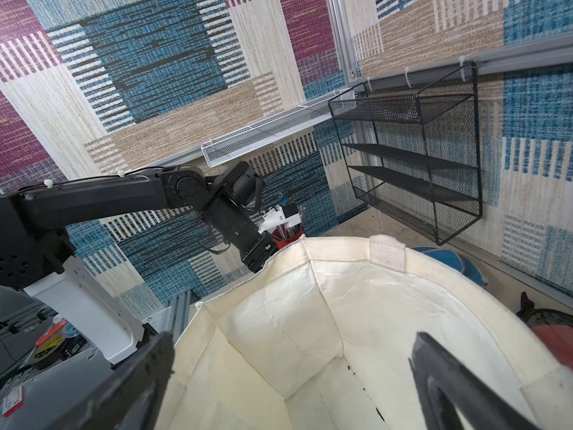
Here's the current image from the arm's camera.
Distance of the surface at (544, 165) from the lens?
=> It's about 39.2 cm away.
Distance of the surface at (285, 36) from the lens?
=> It's about 67.1 cm away.
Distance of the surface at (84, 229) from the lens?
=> It's about 69.0 cm away.
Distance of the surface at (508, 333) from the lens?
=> It's about 16.7 cm away.
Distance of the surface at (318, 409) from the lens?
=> It's about 38.1 cm away.
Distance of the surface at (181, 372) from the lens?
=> It's about 24.1 cm away.
